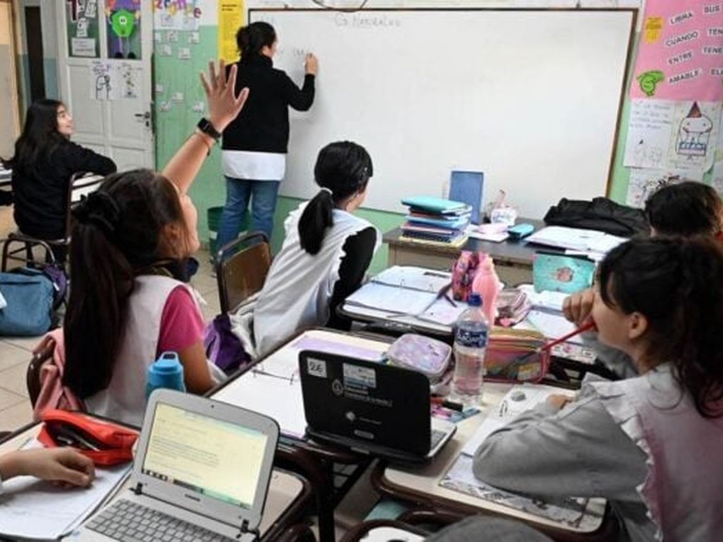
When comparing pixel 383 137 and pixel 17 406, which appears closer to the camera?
pixel 17 406

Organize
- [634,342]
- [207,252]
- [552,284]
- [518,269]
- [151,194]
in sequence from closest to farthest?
[634,342] < [151,194] < [552,284] < [518,269] < [207,252]

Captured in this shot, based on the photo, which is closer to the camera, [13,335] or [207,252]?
[13,335]

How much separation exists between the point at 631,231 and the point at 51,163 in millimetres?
3108

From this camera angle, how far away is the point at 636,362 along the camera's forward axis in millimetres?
1443

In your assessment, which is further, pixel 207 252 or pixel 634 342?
pixel 207 252

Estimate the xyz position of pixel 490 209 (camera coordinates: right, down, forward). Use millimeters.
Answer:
(714, -342, 4027)

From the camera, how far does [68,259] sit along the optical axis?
5.51 ft

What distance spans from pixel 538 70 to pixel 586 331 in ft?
8.32

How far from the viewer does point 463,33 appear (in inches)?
161

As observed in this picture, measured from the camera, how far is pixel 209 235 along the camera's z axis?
5.27m

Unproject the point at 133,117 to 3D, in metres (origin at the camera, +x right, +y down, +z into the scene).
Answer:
(-1.73, -1.17, 5.34)

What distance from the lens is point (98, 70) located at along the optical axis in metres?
5.38

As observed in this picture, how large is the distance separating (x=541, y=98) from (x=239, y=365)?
2.44m

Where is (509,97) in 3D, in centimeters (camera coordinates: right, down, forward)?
(82, -97, 406)

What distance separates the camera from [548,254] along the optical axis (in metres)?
2.80

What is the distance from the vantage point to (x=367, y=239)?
2.44 meters

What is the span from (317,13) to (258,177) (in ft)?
3.54

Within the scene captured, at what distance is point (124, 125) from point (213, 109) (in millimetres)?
3407

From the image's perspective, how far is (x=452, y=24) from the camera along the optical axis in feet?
13.5

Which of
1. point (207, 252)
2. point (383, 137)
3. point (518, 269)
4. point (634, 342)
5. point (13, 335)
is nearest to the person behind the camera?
point (634, 342)

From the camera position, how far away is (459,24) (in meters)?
4.08

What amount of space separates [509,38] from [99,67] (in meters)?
3.15
